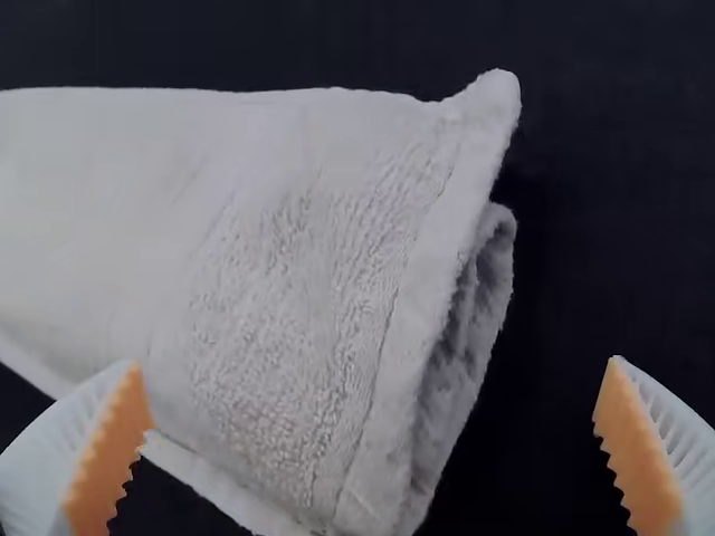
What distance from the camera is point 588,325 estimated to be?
0.128 meters

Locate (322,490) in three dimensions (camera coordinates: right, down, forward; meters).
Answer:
(-0.008, 0.040, 0.112)

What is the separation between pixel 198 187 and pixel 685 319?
0.419 feet

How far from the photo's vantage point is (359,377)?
114 millimetres

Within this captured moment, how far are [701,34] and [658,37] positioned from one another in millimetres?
14

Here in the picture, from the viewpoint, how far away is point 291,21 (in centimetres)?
19.7

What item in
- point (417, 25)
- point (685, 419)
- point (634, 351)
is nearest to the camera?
point (685, 419)

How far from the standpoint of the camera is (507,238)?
0.130 m

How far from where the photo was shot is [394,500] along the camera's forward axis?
104mm

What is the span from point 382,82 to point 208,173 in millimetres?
57

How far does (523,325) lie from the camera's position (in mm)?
135

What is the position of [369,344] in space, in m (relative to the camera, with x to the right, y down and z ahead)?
(0.001, 0.012, 0.115)

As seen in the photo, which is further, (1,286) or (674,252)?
(1,286)

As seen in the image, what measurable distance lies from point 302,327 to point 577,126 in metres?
0.084

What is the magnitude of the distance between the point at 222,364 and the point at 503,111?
80mm

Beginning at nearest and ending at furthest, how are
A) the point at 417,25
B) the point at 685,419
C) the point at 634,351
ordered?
the point at 685,419 < the point at 634,351 < the point at 417,25

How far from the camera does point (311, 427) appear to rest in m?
0.117

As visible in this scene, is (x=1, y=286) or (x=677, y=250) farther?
(x=1, y=286)

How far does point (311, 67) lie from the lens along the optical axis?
7.29 inches

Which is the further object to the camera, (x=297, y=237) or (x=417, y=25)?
(x=417, y=25)

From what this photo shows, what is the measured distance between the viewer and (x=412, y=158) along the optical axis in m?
0.126

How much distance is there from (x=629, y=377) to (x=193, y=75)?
18.1 centimetres

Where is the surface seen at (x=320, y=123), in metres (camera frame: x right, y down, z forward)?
(-0.011, -0.037, 0.141)
